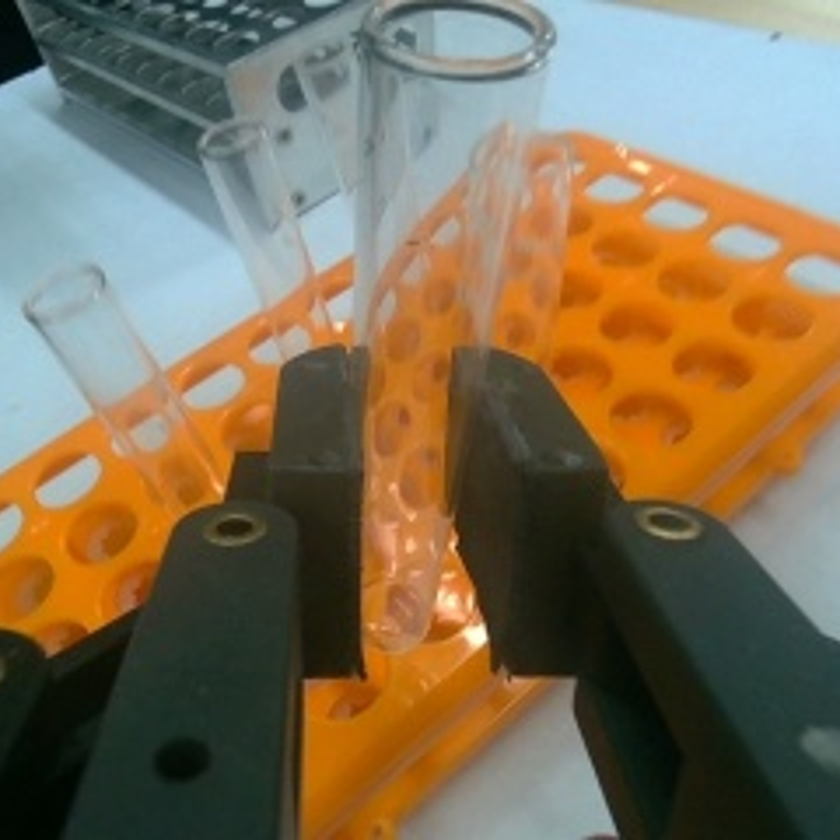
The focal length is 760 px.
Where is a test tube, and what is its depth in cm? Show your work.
Pixel: (75, 309)
Opposite edges: (94, 412), (158, 370)
Span in pixels = √((158 − 94)² + (412 − 370)²) = 77 px
Real span ≈ 1.4 cm
Distance = focal length × real span ÷ span in pixels = 760 × 1.4 ÷ 77 = 13.8 cm
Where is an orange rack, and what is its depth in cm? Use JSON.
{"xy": [733, 302], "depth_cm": 19.2}
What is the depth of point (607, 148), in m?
0.247
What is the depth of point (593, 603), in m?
0.079
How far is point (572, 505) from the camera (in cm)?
7.8
